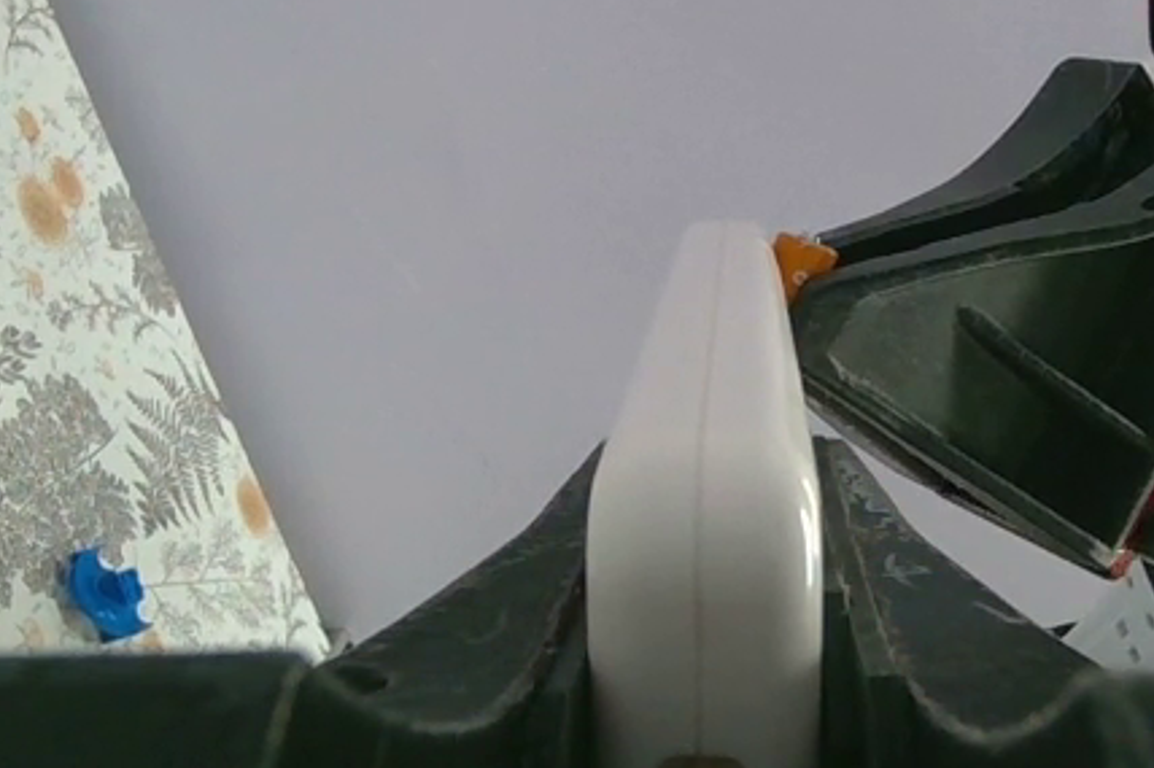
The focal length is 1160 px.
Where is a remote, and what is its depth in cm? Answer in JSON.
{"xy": [702, 545], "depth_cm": 7.7}
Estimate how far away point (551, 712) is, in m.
0.075
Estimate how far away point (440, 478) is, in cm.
84.0
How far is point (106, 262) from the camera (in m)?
0.693
